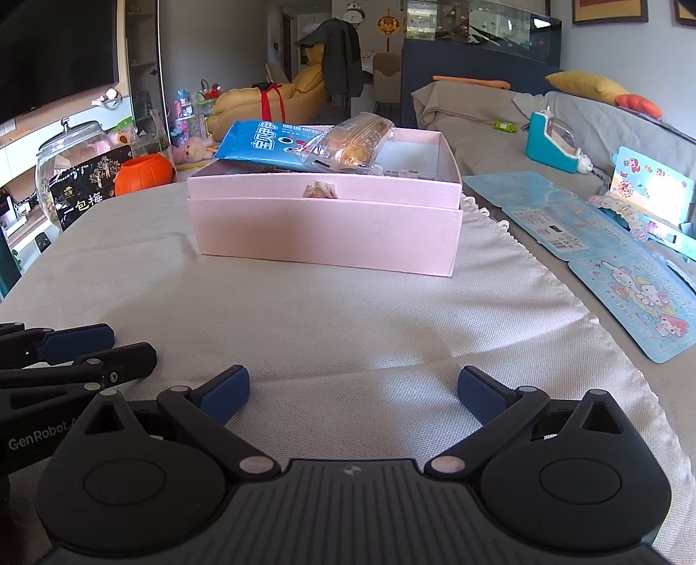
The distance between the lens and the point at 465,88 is 53.1 inches.
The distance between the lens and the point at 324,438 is 5.1 inches.
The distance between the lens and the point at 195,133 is 104.5 inches.
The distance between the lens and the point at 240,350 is 6.6 inches.
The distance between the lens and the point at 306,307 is 7.7 inches.
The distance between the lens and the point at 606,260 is 15.1 inches.
